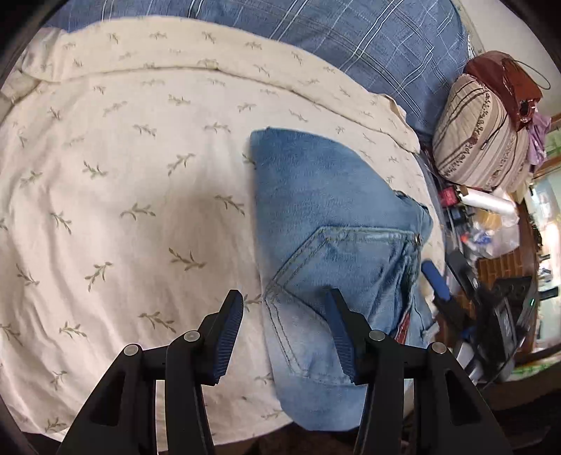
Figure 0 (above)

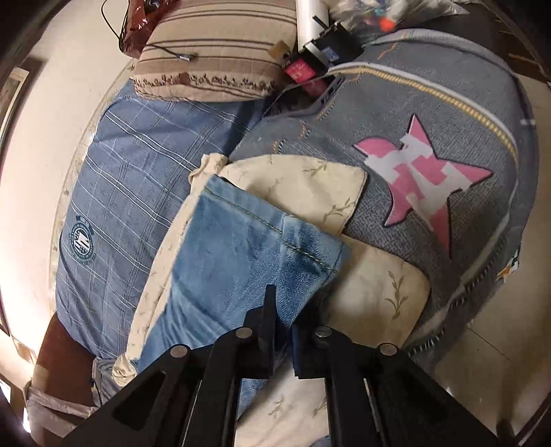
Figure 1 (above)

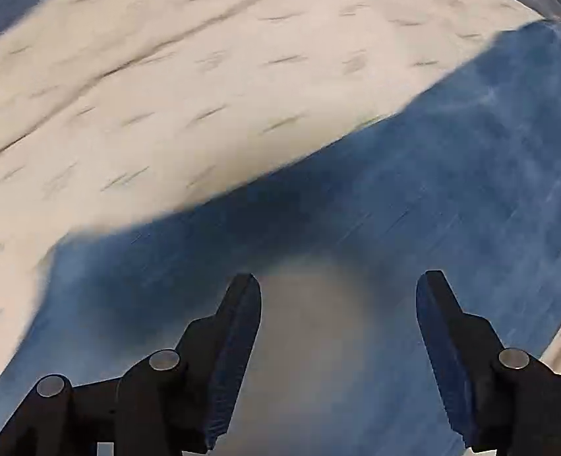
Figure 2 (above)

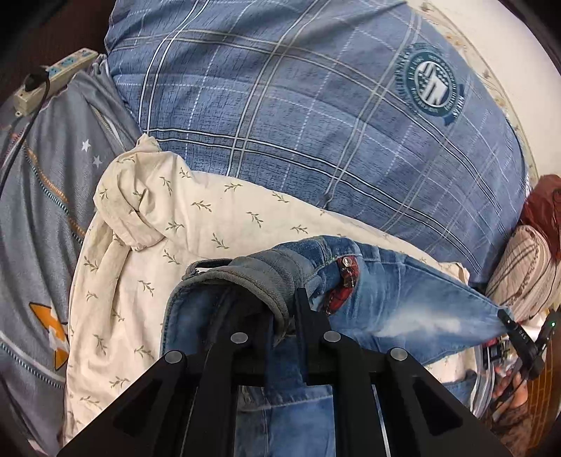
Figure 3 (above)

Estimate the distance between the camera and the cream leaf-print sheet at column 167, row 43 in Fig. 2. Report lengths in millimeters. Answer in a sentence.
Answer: Relative to the camera, the cream leaf-print sheet at column 167, row 43 in Fig. 2 sits at a depth of 294 millimeters.
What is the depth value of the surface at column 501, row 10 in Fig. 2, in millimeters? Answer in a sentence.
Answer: The depth at the surface at column 501, row 10 in Fig. 2 is 307 millimeters.
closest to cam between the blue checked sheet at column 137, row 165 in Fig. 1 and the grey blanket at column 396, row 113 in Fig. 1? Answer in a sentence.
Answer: Comparing the blue checked sheet at column 137, row 165 in Fig. 1 and the grey blanket at column 396, row 113 in Fig. 1, the smaller distance from the camera belongs to the grey blanket.
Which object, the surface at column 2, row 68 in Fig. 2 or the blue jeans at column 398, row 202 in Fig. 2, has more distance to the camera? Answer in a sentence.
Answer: Comparing the surface at column 2, row 68 in Fig. 2 with the blue jeans at column 398, row 202 in Fig. 2, the object at greater depth is the surface at column 2, row 68 in Fig. 2.
